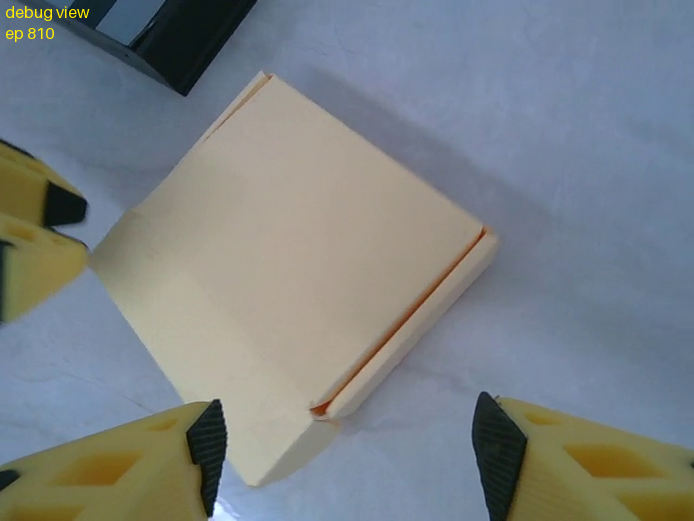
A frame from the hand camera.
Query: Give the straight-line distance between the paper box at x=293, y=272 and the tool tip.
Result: 10.1 cm
